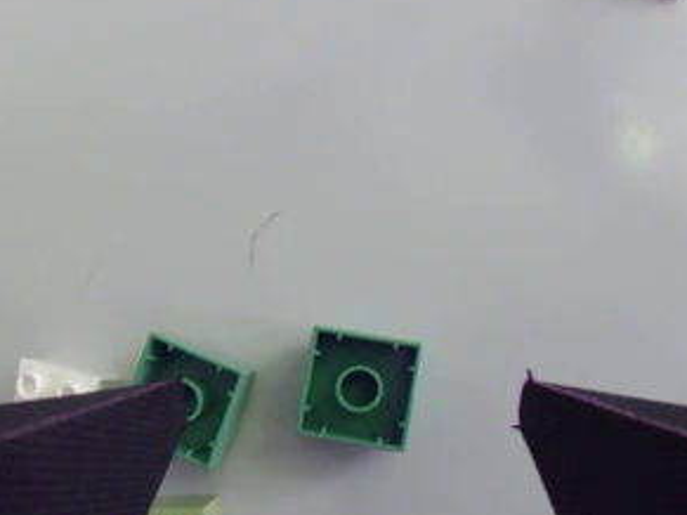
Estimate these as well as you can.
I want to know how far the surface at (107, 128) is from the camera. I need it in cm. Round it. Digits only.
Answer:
19
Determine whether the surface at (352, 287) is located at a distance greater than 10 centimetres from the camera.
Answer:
yep
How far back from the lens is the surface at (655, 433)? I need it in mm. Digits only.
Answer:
65
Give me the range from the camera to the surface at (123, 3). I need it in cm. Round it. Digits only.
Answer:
20
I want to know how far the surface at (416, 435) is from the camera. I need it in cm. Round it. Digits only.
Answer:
16
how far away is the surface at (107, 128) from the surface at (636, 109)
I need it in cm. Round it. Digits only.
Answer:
21
